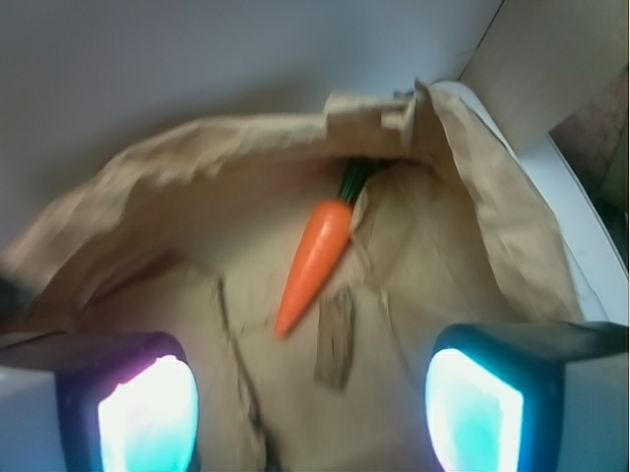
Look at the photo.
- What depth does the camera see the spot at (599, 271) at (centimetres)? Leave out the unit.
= 21.7
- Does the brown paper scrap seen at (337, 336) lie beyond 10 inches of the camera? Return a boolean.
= false
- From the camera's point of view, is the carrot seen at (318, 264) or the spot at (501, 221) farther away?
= carrot seen at (318, 264)
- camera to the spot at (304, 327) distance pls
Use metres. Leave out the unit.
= 0.220
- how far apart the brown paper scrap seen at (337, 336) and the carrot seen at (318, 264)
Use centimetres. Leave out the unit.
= 4.8
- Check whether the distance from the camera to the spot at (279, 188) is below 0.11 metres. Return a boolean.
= false
